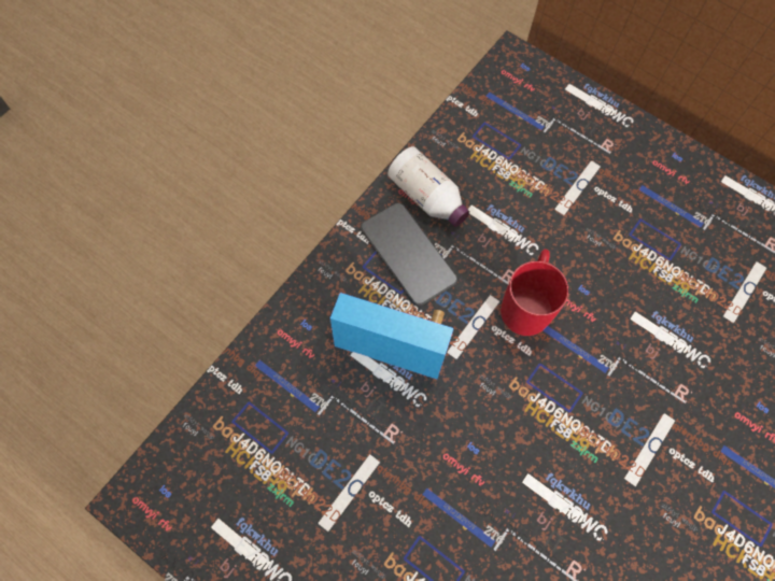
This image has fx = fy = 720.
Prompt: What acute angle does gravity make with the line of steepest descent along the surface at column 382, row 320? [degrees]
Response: 90 degrees

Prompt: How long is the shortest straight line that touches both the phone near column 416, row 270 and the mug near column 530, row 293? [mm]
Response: 67 millimeters

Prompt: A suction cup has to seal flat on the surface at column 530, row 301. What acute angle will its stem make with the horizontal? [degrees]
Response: 90 degrees

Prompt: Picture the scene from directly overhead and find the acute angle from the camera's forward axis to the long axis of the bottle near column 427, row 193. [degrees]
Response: 45 degrees

